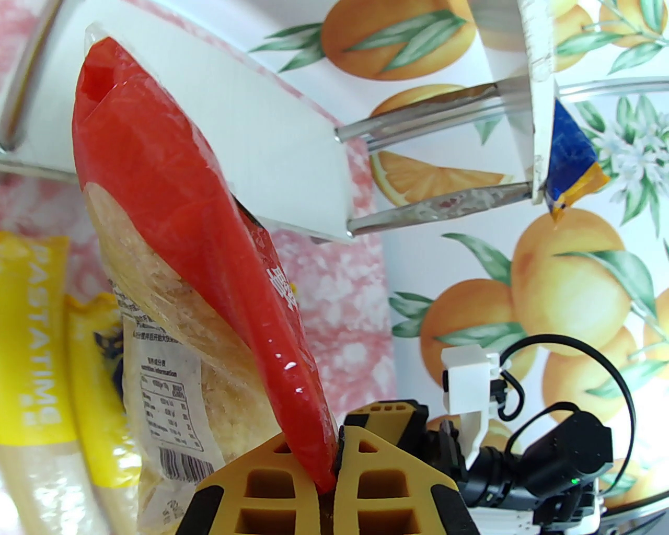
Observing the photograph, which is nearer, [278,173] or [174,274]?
[174,274]

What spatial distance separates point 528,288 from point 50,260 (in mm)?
774

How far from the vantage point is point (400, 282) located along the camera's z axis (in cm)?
80.7

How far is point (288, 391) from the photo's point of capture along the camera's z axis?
61 millimetres

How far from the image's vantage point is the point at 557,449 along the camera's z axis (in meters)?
0.176

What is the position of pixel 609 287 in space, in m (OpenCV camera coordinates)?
(0.592, 0.037, 0.539)

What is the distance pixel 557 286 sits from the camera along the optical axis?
0.610 metres

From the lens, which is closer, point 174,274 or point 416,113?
point 174,274

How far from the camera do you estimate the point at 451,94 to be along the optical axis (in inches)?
17.62

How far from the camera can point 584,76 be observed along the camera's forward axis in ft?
1.681

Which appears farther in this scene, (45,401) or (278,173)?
(278,173)

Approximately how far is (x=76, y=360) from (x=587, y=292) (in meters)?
0.815

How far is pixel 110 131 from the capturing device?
63 millimetres

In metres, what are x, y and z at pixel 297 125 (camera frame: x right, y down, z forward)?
(-0.036, -0.194, 0.446)

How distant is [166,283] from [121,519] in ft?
0.888

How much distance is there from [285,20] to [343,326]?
1.675 ft

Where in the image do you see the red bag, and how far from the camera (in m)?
(177, 219), 0.068 m

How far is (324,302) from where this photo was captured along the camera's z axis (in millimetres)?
555
